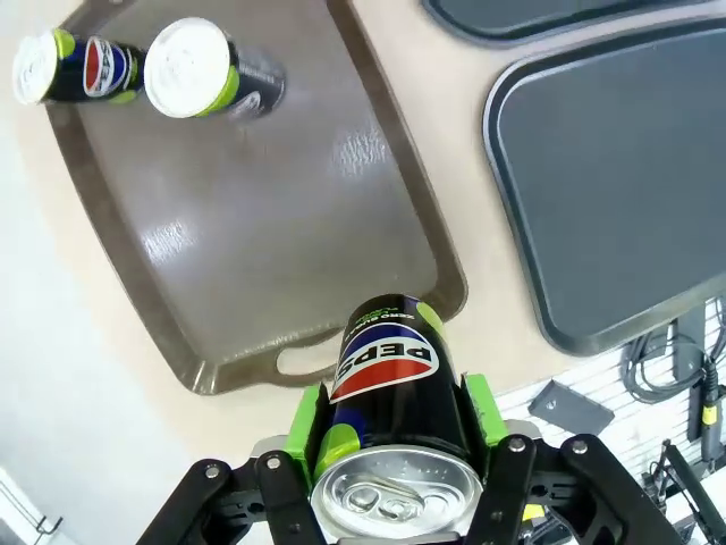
The soda can near [388, 363] — depth? In inches, please. No need to be exact.
Answer: 6 inches.
Pixel [309, 77] — depth? In inches, please. No need to be exact.
Answer: 11 inches.
Pixel [430, 128] — depth? In inches, please. No need to be exact.
Answer: 12 inches.
Pixel [563, 211] — depth? In inches, please. No need to be exact.
Answer: 12 inches.
Pixel [312, 305] — depth? In inches, please. No need to be exact.
Answer: 14 inches.
Pixel [183, 329] — depth? In inches, please. No need to be exact.
Answer: 15 inches.
From the camera, how far is pixel [624, 484]? In inches, please. No need to be exact.
Answer: 4 inches.
